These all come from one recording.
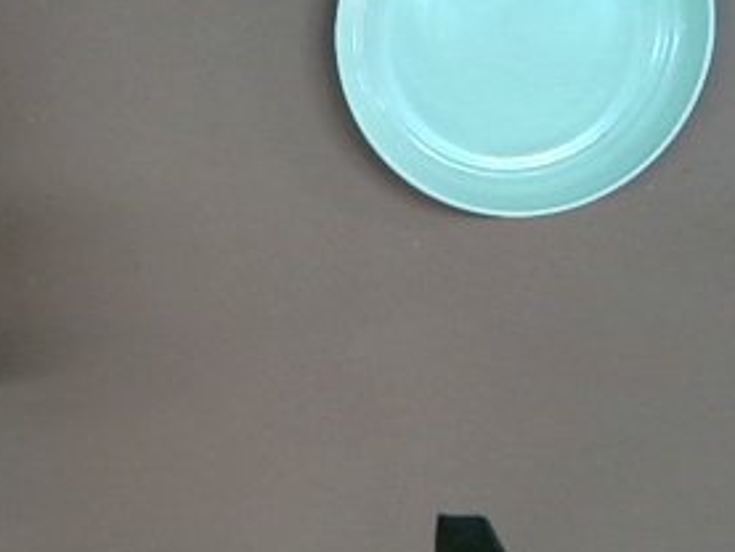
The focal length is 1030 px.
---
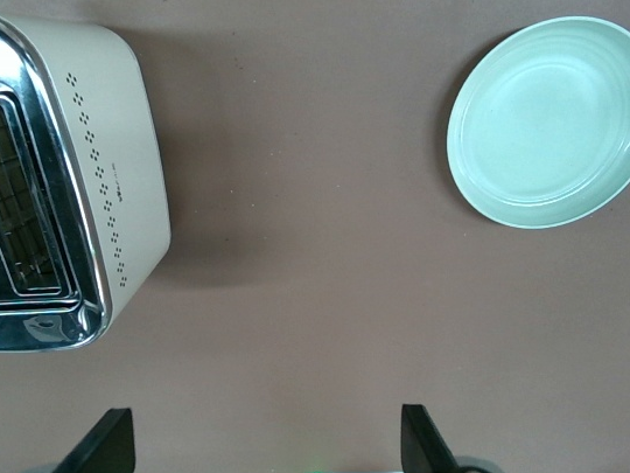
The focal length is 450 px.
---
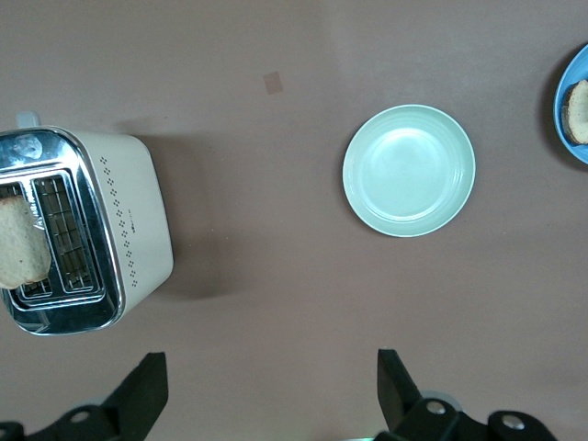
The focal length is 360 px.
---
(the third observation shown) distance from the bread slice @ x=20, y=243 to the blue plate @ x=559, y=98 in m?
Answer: 0.750 m.
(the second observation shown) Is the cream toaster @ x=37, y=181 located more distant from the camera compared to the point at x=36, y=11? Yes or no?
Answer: No.
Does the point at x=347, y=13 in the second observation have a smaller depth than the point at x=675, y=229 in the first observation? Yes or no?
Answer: Yes.
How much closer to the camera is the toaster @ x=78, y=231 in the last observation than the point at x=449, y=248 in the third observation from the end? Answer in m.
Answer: 0.191 m.
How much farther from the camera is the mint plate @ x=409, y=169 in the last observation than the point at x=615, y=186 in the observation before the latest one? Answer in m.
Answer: 0.091 m.
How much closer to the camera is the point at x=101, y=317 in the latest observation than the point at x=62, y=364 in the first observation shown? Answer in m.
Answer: 0.169 m.
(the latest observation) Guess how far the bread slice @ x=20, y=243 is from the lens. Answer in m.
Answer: 0.412 m.
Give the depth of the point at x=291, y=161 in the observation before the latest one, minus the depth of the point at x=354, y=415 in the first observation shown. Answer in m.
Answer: -0.151 m.
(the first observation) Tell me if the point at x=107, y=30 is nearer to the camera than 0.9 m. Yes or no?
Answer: Yes.
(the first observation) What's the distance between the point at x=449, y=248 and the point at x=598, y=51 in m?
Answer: 0.136 m.
